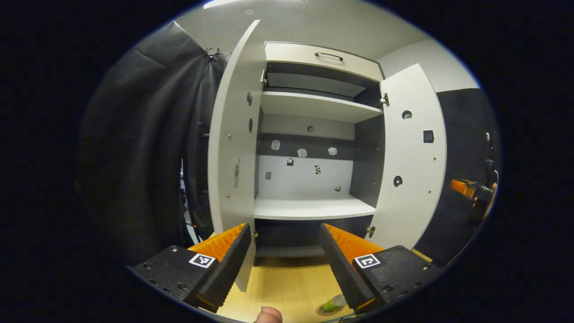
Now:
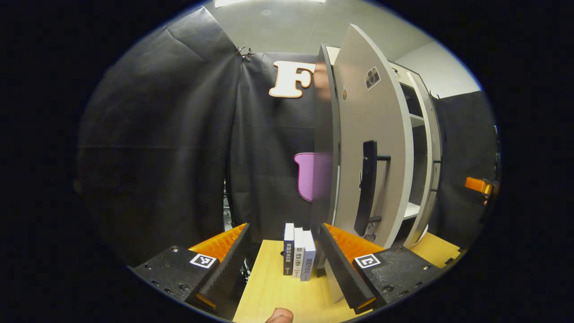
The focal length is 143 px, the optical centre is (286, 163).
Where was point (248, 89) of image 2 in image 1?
[209, 87]
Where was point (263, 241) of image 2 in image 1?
hidden
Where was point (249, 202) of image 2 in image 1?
[202, 189]
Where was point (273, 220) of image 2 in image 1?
hidden
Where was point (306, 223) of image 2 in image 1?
hidden
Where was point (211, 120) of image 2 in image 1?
[169, 115]
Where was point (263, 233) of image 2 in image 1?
hidden
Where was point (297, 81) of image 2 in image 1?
hidden
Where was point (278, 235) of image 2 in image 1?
hidden
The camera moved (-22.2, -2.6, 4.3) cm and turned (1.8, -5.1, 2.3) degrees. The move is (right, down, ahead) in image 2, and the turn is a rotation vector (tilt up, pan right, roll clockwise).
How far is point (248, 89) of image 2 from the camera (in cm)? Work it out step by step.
In image 1: (209, 87)
Lens distortion: too large to triangulate
Depth by eye ≈ 67.3 cm
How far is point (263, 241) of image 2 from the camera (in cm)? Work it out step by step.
In image 1: hidden, so can't triangulate
Depth by eye ≈ 76.7 cm
